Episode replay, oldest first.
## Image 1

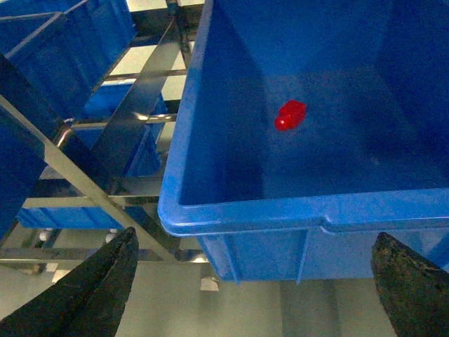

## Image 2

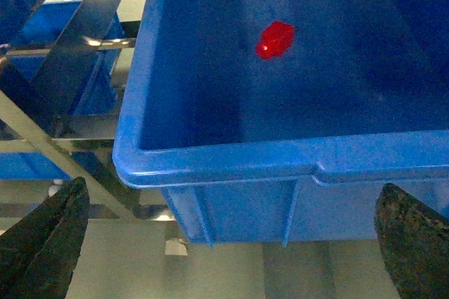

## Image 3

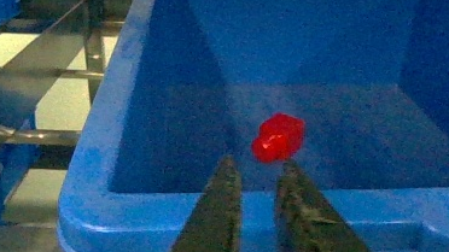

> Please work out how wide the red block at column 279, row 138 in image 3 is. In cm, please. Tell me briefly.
Just about 4.7 centimeters.
